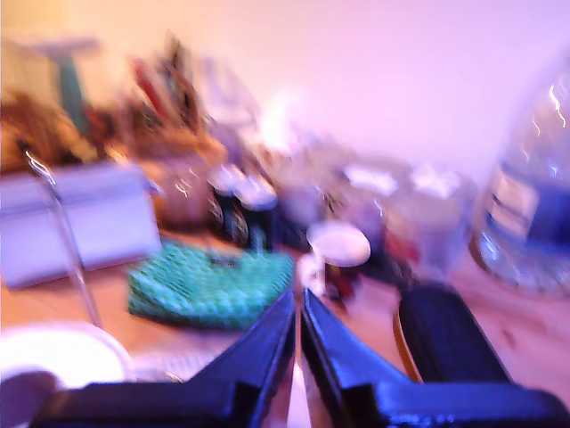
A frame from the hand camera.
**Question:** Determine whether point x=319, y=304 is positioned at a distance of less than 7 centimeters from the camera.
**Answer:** nope

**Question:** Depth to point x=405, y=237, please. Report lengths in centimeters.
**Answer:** roughly 55.9 centimeters

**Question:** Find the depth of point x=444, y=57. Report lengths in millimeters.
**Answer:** roughly 647 millimeters

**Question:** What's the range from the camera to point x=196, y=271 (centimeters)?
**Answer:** roughly 60.5 centimeters

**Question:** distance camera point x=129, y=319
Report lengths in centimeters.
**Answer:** roughly 54.5 centimeters

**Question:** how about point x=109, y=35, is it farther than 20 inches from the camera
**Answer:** yep

